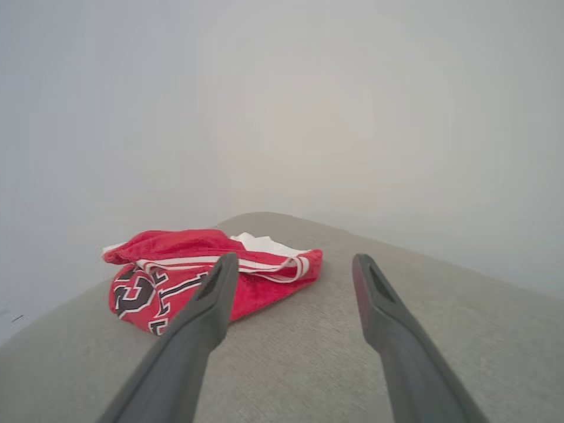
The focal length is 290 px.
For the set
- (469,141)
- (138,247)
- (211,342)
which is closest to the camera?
(211,342)

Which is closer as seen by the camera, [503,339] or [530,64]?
[503,339]

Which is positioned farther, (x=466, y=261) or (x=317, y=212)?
(x=317, y=212)

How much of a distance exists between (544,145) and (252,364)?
0.446 meters

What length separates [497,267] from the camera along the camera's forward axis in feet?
1.516

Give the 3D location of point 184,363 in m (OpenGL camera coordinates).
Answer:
(-0.023, -0.036, -0.069)

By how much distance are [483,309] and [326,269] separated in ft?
0.571

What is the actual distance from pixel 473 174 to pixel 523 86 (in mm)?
134

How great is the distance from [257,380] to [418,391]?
22.0cm

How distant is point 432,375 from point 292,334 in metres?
0.240

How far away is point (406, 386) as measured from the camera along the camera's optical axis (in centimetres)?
6.4

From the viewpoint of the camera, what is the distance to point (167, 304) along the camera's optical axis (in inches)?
11.89

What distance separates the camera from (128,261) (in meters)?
0.340

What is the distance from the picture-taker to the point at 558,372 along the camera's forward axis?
0.702 ft

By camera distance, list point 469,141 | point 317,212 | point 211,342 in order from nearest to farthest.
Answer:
point 211,342
point 469,141
point 317,212

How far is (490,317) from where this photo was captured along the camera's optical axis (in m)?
0.274

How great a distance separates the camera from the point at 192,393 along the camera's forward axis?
70mm

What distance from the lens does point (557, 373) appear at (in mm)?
213

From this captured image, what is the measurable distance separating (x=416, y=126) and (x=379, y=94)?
3.20 inches

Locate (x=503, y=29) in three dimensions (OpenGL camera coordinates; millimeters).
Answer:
(276, 227, -341)

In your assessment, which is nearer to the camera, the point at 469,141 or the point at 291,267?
the point at 291,267

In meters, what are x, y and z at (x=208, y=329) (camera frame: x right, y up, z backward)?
(-0.020, -0.033, -0.081)

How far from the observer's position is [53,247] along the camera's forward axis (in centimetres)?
89.5
